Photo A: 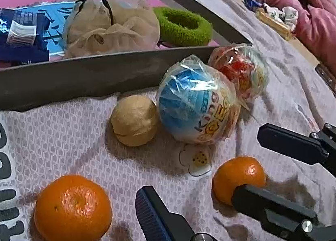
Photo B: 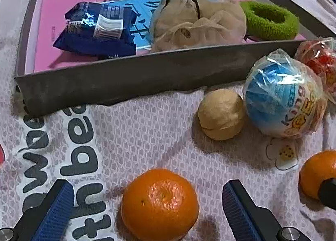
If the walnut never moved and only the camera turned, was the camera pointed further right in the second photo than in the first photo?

No

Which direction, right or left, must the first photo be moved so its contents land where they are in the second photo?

Right

